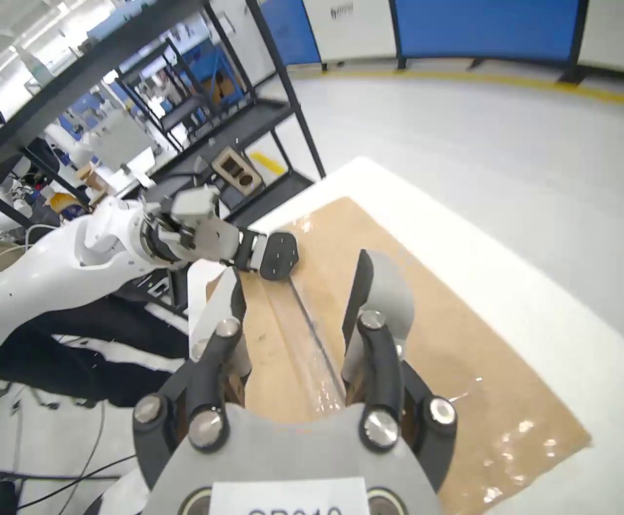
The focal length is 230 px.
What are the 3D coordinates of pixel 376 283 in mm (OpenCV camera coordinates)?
(27, 9, 89)

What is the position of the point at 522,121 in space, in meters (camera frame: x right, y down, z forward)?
(1.299, -0.830, 1.280)

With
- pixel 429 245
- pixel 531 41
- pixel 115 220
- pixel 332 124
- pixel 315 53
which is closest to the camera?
pixel 115 220

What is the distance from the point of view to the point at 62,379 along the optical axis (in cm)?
59.8

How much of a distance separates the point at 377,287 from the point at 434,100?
2306 mm

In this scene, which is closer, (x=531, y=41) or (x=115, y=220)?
(x=115, y=220)

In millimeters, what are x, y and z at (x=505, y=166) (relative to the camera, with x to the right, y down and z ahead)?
(1052, -490, 1163)

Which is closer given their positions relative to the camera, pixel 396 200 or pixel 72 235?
pixel 72 235

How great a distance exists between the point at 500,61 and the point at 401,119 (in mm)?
984

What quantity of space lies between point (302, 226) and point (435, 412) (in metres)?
0.27

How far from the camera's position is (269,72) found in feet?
11.16

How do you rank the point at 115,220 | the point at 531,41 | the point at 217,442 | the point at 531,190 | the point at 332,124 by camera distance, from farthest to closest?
the point at 332,124
the point at 531,41
the point at 531,190
the point at 115,220
the point at 217,442

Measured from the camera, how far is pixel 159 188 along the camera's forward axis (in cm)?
74.4

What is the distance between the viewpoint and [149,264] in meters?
0.29

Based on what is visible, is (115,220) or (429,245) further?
(429,245)

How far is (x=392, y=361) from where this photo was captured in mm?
71

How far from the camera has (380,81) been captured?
2.32 metres

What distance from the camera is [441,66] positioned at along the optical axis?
79.74 inches

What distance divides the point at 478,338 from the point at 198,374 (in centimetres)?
19.1

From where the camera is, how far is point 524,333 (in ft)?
0.91

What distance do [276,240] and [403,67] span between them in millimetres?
2978

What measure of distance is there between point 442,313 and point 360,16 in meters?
3.23

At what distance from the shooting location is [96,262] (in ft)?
0.94
